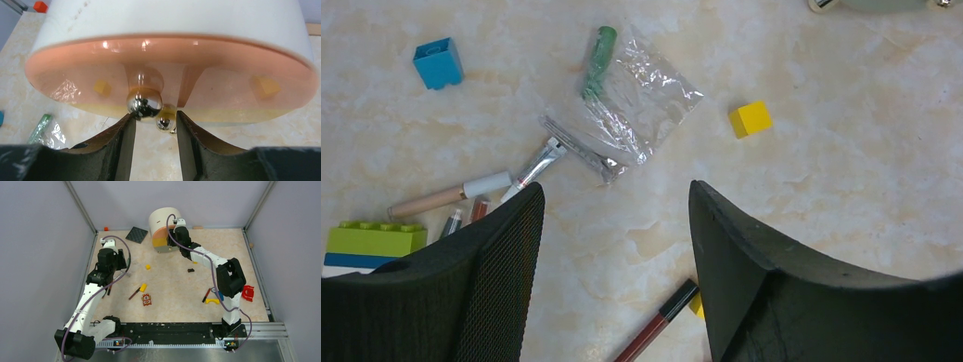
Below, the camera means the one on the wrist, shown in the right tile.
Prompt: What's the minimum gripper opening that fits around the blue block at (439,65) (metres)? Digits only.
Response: 0.036

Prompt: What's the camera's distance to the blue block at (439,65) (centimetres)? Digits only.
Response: 34.1

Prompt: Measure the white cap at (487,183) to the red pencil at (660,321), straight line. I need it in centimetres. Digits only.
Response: 18.5

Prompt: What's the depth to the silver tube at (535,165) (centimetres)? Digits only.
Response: 34.8

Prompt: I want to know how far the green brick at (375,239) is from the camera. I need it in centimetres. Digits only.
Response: 30.8

